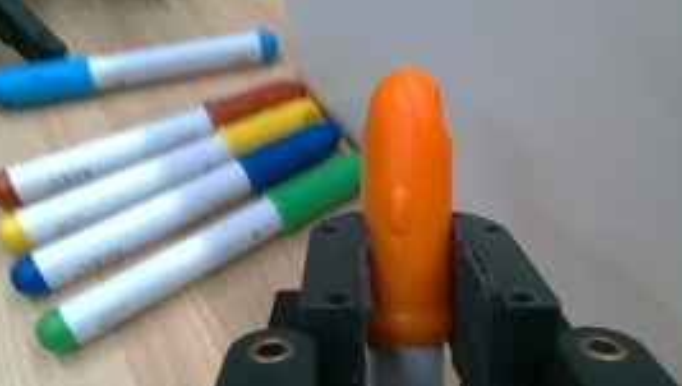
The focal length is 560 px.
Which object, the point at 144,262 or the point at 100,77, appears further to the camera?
the point at 100,77

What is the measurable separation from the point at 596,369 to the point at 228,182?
0.176 metres

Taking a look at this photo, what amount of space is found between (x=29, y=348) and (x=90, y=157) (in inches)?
3.07

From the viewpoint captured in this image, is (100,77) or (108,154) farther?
(100,77)

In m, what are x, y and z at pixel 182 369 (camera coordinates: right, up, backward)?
(-0.053, -0.059, -0.184)

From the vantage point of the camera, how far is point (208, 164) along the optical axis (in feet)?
0.755

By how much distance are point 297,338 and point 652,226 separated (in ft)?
0.311

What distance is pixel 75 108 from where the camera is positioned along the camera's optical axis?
0.265m

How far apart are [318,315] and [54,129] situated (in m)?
0.225

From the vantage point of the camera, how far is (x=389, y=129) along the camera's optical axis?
9.7cm

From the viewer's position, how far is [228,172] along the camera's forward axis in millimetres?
223

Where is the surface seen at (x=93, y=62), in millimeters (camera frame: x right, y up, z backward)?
(-114, 60, -263)

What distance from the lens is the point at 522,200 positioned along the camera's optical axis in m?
0.159

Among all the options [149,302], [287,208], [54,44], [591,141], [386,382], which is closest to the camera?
[386,382]

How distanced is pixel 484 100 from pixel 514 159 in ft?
0.060

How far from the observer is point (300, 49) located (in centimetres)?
24.8

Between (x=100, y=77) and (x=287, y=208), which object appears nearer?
(x=287, y=208)

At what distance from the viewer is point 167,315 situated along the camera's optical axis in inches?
7.74

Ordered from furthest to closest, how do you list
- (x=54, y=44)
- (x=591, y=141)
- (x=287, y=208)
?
(x=54, y=44) > (x=287, y=208) > (x=591, y=141)

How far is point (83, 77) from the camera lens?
26.0 centimetres

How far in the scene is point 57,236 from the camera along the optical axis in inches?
8.26

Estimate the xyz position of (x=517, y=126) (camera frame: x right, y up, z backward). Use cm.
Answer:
(4.7, 1.7, -14.6)
